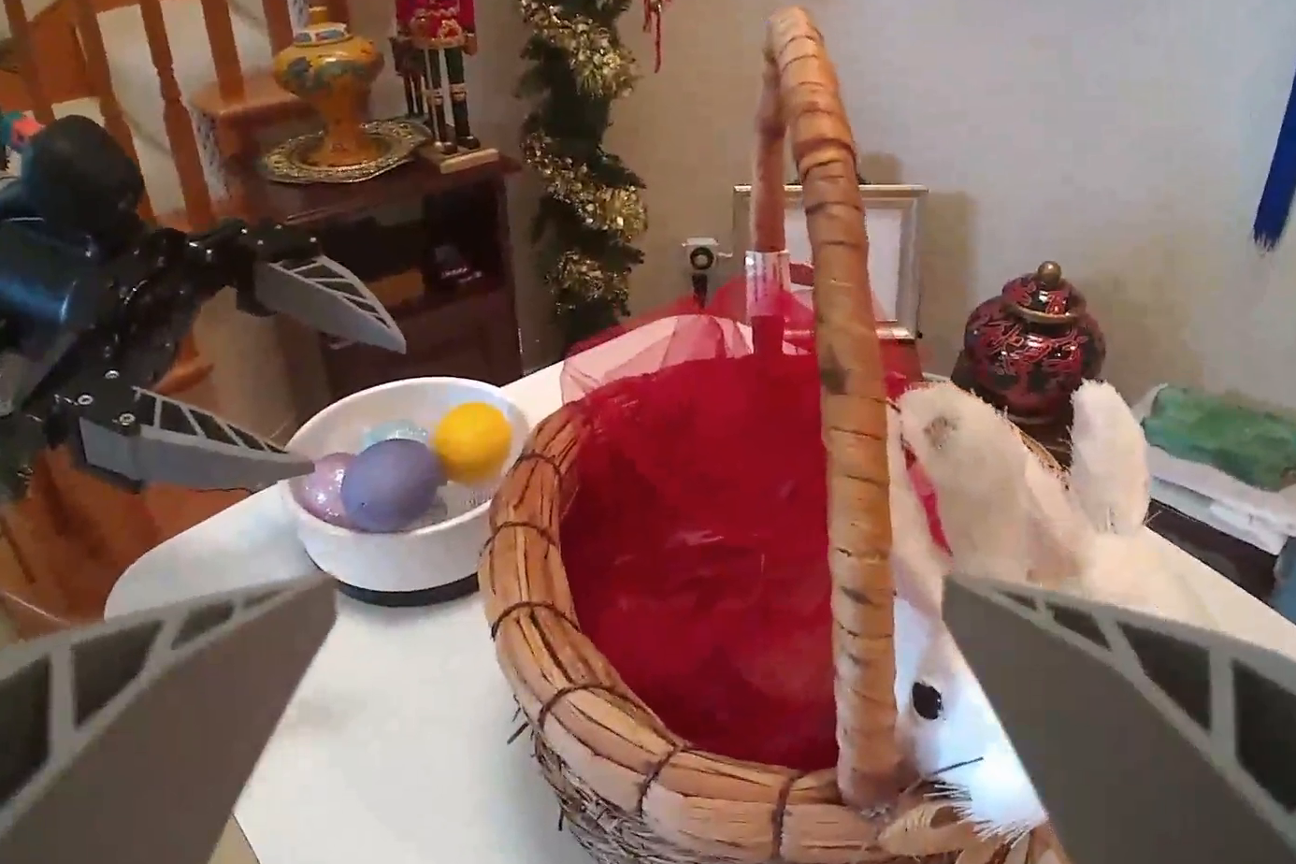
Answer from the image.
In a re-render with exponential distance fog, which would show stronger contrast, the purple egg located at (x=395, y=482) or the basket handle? the basket handle
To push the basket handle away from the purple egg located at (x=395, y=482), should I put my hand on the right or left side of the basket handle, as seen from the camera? left
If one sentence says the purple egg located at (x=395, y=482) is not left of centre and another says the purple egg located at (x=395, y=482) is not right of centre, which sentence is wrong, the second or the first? the first
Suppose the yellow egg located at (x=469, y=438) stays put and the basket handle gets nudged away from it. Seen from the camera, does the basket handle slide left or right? right
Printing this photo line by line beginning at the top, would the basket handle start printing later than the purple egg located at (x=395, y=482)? no
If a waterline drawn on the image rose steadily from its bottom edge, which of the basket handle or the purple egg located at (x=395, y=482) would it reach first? the purple egg
